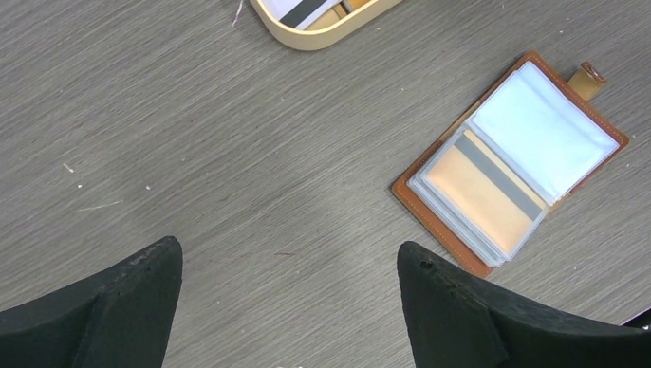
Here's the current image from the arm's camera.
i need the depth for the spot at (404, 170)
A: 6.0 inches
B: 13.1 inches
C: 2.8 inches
B

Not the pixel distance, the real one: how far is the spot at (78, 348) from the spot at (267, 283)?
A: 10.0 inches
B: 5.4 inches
A

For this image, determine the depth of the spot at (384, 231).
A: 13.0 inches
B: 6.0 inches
A

